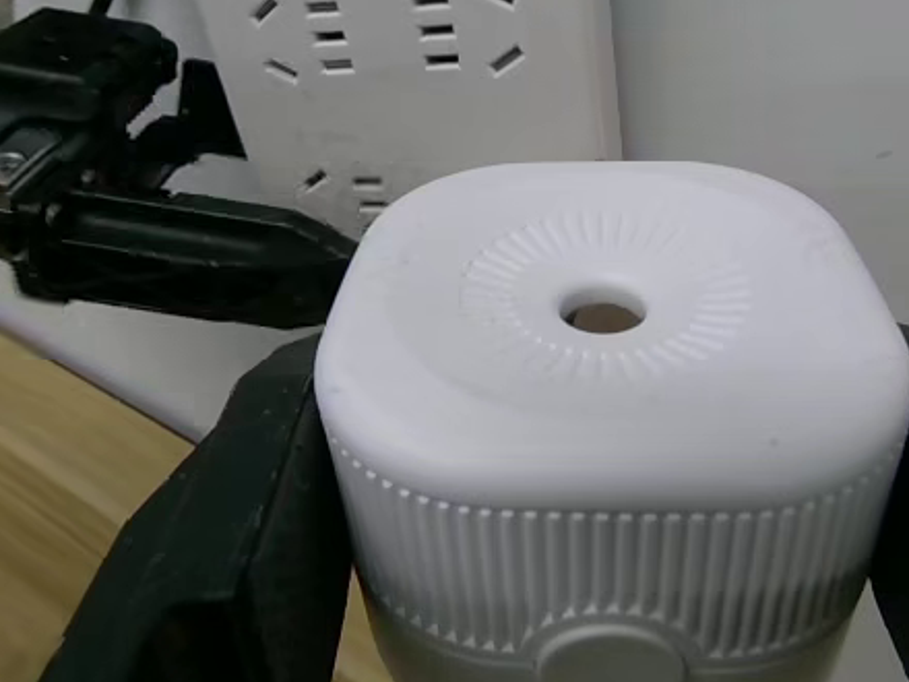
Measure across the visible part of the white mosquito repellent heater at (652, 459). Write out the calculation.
Actual size ≈ 4.9 cm
Endpoints: (335, 459), (897, 459)
Apparent size = 897 − 335 = 562 px
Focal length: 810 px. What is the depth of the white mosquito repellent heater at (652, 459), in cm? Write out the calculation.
Distance = focal length × actual size / apparent size = 810 × 4.9 / 562 = 7.1 cm
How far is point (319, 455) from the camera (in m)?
0.074
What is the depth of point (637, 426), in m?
0.066
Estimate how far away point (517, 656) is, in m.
0.071
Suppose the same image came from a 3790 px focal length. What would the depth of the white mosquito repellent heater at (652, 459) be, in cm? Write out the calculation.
Distance = focal length × actual size / apparent size = 3790 × 4.9 / 562 = 33.0 cm
